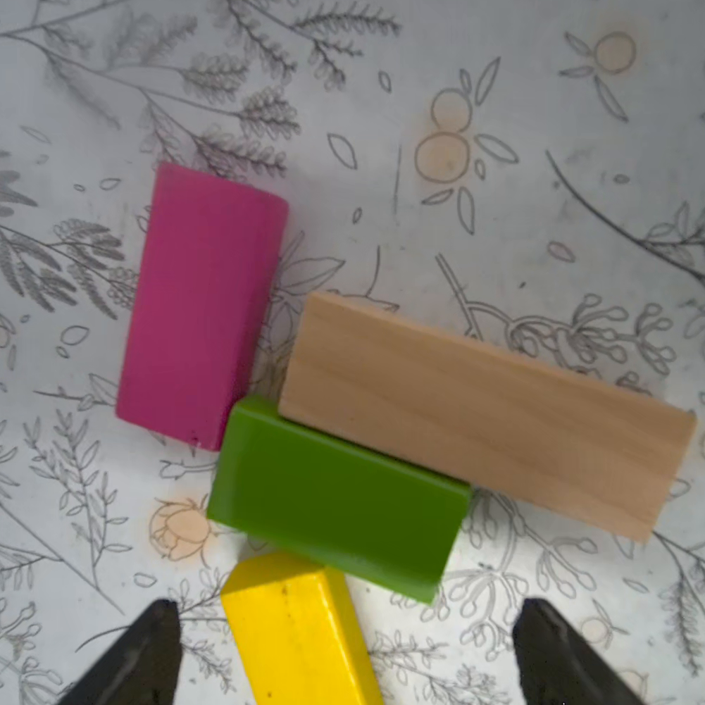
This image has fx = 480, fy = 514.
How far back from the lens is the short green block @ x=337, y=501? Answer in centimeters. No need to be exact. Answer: 12 cm.
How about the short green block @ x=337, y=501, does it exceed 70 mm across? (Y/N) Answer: N.
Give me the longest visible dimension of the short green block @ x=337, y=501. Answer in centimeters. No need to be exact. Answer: 6 cm.
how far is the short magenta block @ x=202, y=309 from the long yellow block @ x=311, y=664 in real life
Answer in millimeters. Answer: 89 mm.
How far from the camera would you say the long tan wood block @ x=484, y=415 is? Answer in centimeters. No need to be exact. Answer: 11 cm.
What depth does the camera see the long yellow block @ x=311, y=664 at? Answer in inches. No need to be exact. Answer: 5 in.
